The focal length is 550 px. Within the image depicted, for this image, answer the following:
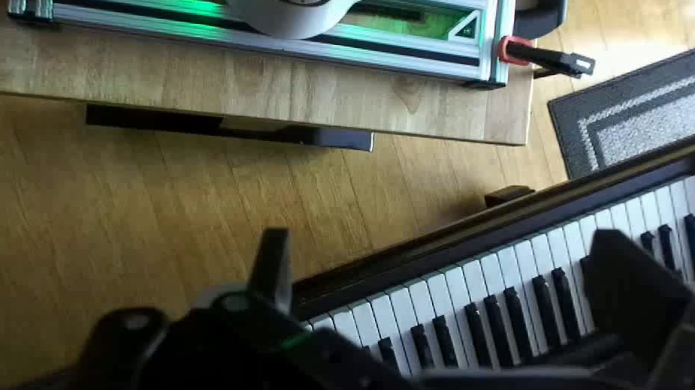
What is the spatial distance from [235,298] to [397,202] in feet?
4.327

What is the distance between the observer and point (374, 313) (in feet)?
2.054

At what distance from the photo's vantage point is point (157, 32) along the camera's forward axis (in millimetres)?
545

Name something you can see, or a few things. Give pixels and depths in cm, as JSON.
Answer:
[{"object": "wooden table", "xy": [239, 78], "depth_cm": 58.8}]

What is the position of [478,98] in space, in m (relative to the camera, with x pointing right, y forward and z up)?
(0.156, 0.660, 0.115)

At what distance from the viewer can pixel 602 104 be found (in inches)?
60.01

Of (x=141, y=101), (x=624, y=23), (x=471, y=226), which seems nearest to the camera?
(x=141, y=101)

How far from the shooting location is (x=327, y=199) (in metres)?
1.379

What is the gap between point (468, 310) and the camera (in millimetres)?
655

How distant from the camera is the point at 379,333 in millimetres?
629

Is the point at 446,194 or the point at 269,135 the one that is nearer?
the point at 269,135

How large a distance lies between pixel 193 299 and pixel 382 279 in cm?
80.0

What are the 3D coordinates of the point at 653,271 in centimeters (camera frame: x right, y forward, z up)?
(7.4, 13.6, -1.8)

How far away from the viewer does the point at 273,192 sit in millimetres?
1342

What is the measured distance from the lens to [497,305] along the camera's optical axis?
662 mm

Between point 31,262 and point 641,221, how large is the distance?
3.913ft

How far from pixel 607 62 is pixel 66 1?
56.58 inches

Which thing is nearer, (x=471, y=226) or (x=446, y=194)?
(x=471, y=226)
